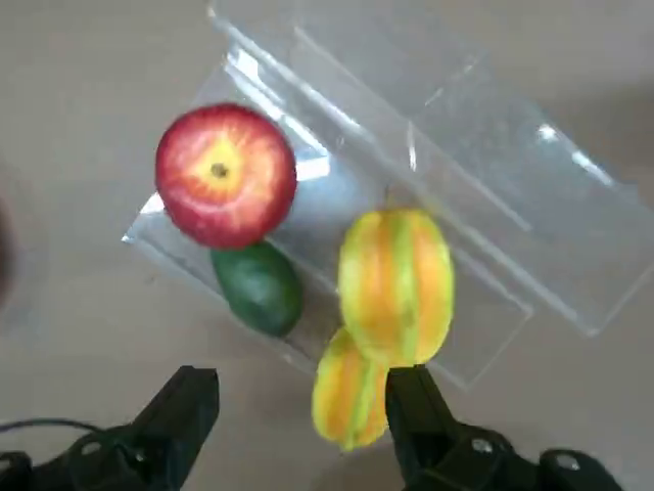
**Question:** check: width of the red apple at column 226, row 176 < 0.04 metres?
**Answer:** no

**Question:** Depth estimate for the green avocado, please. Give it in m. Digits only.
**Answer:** 0.29

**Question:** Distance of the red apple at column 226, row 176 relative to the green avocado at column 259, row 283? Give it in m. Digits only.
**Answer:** 0.11

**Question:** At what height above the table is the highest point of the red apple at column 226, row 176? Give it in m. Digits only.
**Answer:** 0.16

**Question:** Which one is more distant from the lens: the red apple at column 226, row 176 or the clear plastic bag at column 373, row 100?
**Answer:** clear plastic bag

